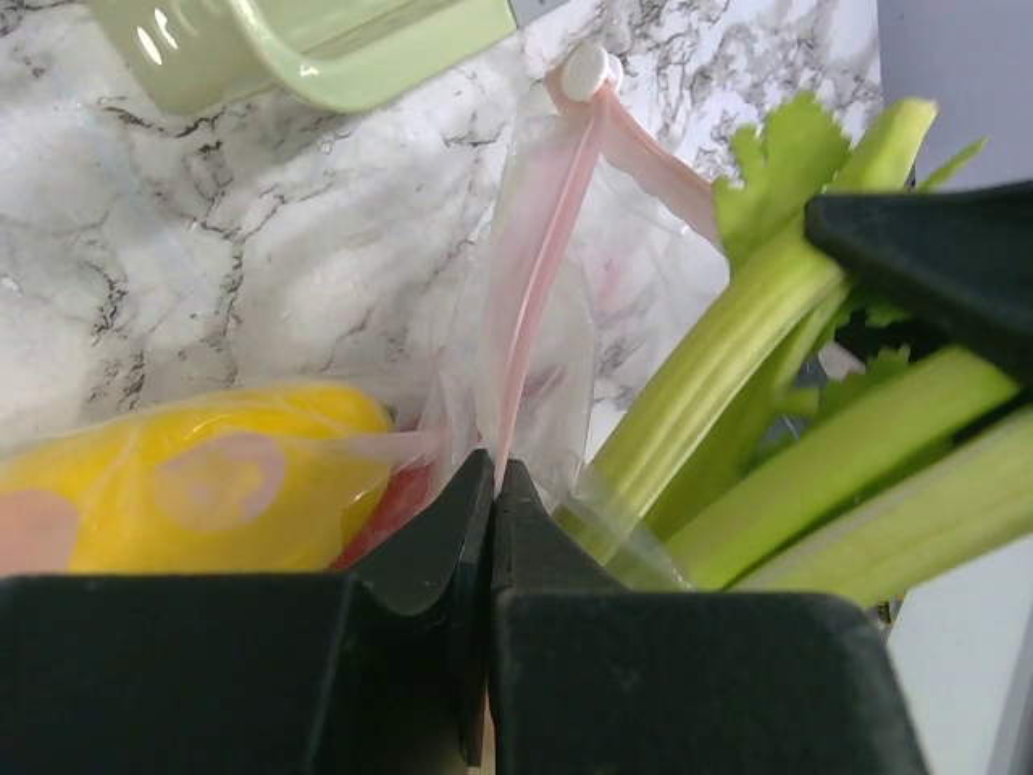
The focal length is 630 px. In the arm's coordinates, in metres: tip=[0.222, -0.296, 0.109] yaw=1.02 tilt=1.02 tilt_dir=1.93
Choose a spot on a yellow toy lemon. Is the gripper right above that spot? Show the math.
Yellow toy lemon: pixel (234, 480)
Going straight down, the gripper lands at: (356, 437)
Offset right in the image: about -0.035 m
Offset up in the image: about -0.008 m
Image right, in the arm's axes = (cos(yaw), sin(yaw)) = (cos(1.02), sin(1.02)) = (0.523, 0.852)
Image up, in the arm's axes = (-sin(yaw), cos(yaw)) = (-0.852, 0.523)
Move = offset right * image right + offset up * image up = -0.035 * (0.523, 0.852) + (-0.008) * (-0.852, 0.523) = (-0.011, -0.034) m
Goal = tip + move = (0.222, -0.296) + (-0.011, -0.034) = (0.211, -0.330) m
Length of the move = sqrt((-0.011)^2 + (-0.034)^2) = 0.036 m
Lined up (within 0.02 m)? 0.036 >= 0.02, so no
